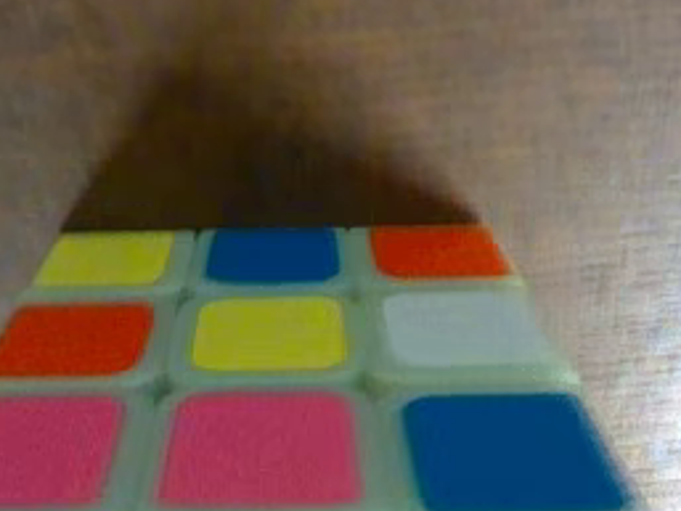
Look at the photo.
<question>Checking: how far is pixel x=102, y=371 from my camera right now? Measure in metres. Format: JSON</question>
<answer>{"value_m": 0.077}</answer>
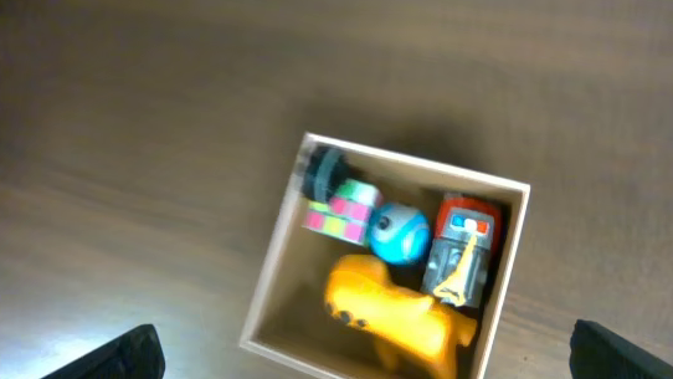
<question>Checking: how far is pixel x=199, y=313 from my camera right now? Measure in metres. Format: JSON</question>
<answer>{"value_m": 0.454}</answer>
